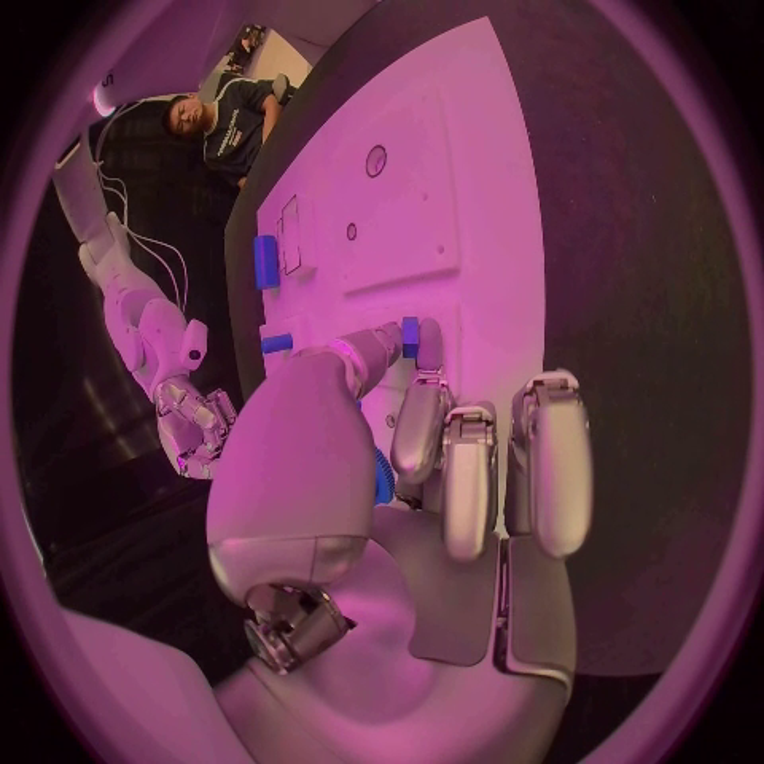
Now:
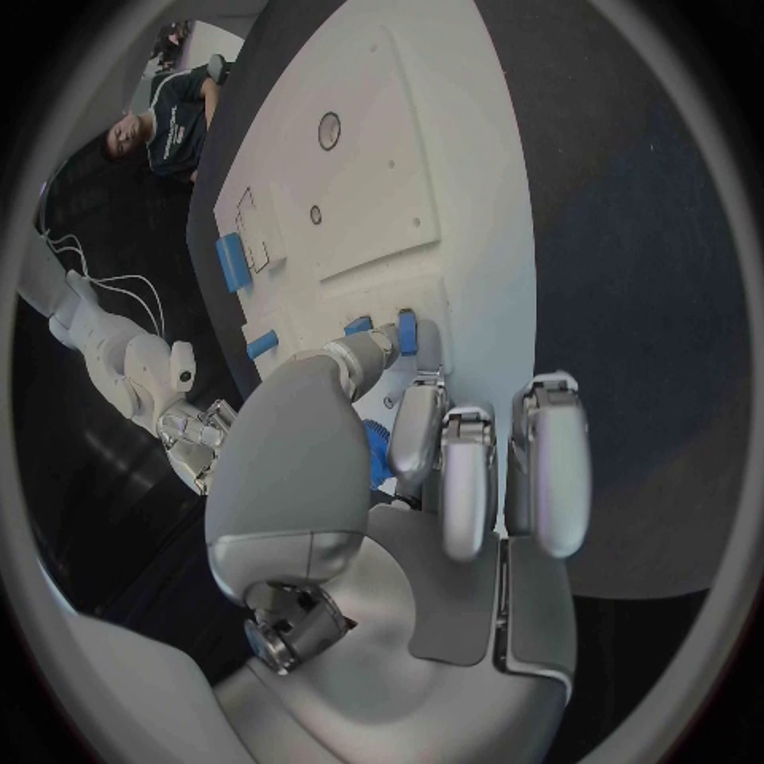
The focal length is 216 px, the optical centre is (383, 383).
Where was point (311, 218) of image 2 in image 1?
[346, 234]
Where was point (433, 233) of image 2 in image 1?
[455, 260]
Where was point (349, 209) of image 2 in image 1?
[382, 230]
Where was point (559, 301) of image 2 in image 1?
[564, 337]
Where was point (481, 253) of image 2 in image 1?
[495, 285]
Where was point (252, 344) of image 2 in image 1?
[266, 341]
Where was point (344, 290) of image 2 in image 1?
[365, 305]
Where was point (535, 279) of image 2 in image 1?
[543, 313]
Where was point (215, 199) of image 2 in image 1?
[261, 202]
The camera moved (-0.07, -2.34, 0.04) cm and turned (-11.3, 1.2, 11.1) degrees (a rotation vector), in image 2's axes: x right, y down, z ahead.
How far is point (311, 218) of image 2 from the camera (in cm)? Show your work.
Match in image 1: (346, 234)
Lens distortion: too large to triangulate
Estimated depth ≈ 14.8 cm
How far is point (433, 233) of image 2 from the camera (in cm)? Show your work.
Match in image 1: (455, 260)
Lens distortion: too large to triangulate
Estimated depth ≈ 10.7 cm
